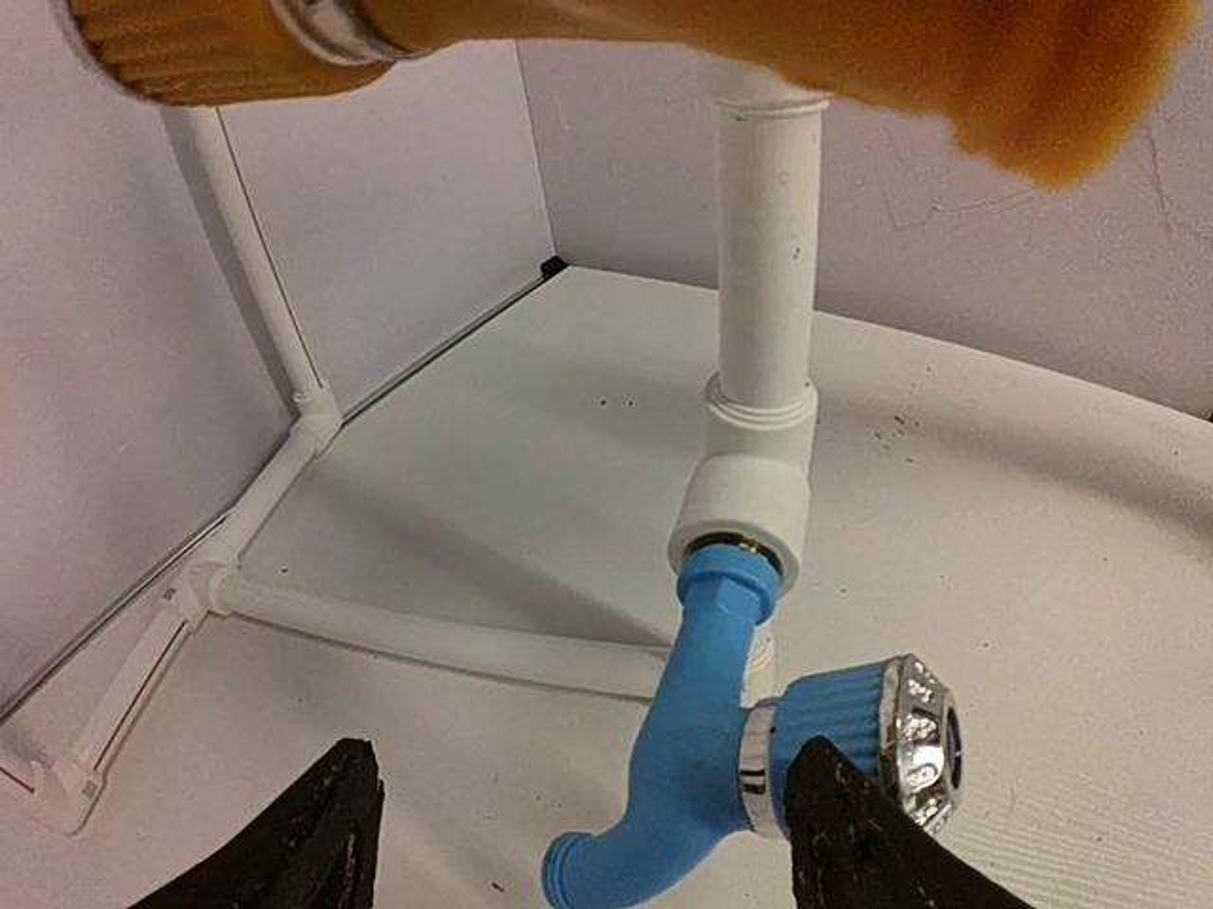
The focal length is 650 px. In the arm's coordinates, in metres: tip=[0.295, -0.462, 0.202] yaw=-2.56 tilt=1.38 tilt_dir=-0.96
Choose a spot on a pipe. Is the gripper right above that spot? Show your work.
Pipe: at (579, 663)
Where the gripper would land: (618, 844)
Offset right in the picture ≈ -0.031 m
Offset up in the picture ≈ 0.139 m
Picture right, in the arm's axes = (cos(yaw), sin(yaw)) = (cos(-2.56), sin(-2.56)) = (-0.836, -0.549)
Picture up, in the arm's axes = (-sin(yaw), cos(yaw)) = (0.549, -0.836)
Move = offset right · picture right + offset up · picture up = -0.031 · (-0.836, -0.549) + 0.139 · (0.549, -0.836) = (0.102, -0.099) m
Target = tip + move = (0.295, -0.462) + (0.102, -0.099) = (0.397, -0.561) m
Distance to move = √(0.102² + (-0.099)²) = 0.142 m
Lined up (within 0.02 m)? 0.142 ≥ 0.02, so no
